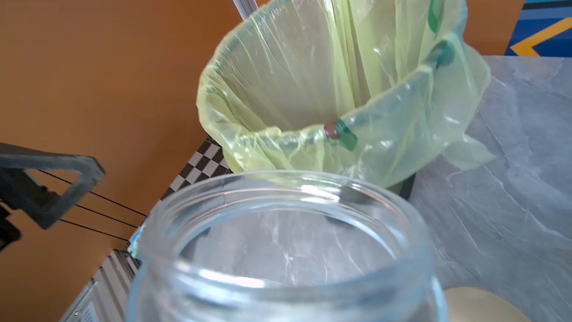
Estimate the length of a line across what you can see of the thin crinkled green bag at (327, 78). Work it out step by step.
Real size ~ 25.6 cm
Opposite edges: (200, 78), (489, 78)
Apparent size = 489 - 200 = 289 px
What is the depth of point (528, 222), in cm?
28.4
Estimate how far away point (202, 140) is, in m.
0.694
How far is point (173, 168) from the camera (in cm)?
65.2
